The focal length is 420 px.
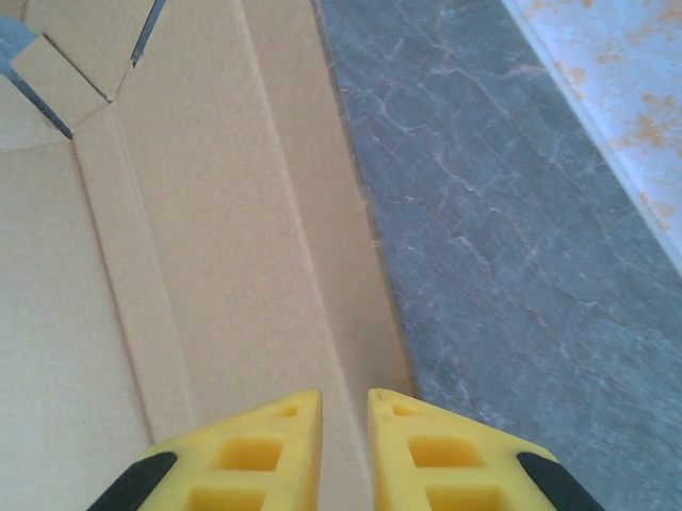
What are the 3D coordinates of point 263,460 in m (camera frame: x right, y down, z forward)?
(-0.014, 0.037, 0.073)

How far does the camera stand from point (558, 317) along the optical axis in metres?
0.34

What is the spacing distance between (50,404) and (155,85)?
208mm

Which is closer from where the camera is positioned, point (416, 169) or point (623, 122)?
point (416, 169)

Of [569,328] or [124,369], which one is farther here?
[569,328]

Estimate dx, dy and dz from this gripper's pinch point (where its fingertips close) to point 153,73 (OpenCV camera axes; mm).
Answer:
(-103, -131, 129)

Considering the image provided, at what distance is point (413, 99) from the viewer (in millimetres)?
330

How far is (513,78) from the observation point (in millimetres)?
347

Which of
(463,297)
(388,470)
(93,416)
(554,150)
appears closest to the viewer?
(388,470)

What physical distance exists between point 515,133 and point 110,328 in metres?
0.34

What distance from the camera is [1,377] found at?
0.827 ft

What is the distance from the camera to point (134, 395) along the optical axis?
28.0 centimetres

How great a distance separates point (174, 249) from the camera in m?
0.25

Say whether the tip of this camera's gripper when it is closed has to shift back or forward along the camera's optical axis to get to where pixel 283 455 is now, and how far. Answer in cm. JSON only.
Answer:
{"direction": "back", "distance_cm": 2.8}

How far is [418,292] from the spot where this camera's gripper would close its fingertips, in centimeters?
23.2

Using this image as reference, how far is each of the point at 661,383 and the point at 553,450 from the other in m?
0.12

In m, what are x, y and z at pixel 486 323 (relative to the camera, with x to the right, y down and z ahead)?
(0.111, 0.056, 0.327)

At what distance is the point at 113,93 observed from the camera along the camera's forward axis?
9.73 inches

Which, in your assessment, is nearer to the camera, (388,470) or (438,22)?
(388,470)

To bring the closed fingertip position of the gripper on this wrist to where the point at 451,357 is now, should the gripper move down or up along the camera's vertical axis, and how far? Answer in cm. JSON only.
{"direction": "down", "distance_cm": 4.6}

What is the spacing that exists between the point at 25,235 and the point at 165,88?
5.51 inches

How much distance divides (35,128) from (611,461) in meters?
0.50

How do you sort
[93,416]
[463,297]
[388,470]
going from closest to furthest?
[388,470] < [93,416] < [463,297]

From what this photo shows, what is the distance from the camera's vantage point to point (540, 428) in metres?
0.33

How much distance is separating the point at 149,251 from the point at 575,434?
35.2cm

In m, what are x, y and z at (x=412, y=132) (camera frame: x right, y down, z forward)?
(0.053, -0.094, 0.328)

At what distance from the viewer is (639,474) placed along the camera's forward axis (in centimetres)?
34.2
